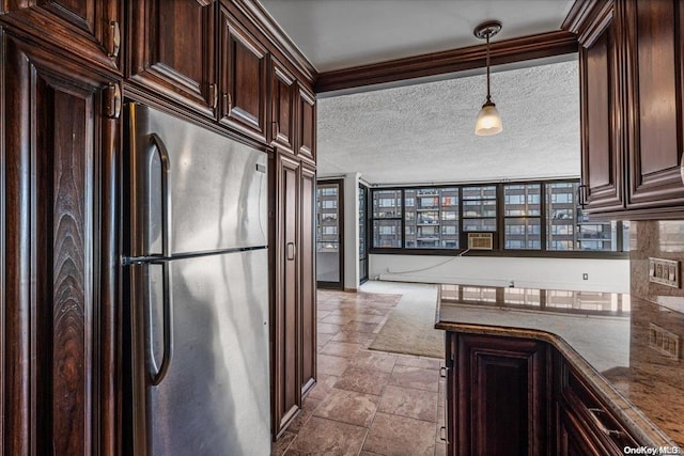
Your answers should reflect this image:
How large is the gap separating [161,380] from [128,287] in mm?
330

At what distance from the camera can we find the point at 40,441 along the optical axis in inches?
31.6

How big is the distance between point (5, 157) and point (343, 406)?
232 centimetres

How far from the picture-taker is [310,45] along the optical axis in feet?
6.35

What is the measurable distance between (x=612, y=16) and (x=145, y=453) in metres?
2.42

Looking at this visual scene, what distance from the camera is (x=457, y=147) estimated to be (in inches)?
168

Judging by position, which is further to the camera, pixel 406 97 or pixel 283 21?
pixel 406 97

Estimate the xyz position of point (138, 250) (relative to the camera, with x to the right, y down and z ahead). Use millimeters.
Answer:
(-632, 70, 1020)

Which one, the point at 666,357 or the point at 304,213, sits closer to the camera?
the point at 666,357

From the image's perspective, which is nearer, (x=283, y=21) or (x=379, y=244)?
(x=283, y=21)

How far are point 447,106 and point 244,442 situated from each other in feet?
9.12

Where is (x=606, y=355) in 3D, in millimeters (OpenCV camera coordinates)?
(865, 416, 1073)

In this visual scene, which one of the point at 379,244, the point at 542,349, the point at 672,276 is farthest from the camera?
the point at 379,244

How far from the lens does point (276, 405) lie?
6.34 ft

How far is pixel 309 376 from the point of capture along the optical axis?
2477mm

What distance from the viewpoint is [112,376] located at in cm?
96

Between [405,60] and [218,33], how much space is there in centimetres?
116

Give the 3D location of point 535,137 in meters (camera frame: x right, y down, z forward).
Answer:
(2.23, -1.04, 3.78)

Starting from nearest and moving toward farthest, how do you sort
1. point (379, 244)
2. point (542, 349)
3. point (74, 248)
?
point (74, 248) < point (542, 349) < point (379, 244)

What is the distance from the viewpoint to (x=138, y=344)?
101cm

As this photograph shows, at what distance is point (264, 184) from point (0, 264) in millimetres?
1116

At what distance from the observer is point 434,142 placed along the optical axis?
4.00 metres

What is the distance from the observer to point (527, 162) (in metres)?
5.22
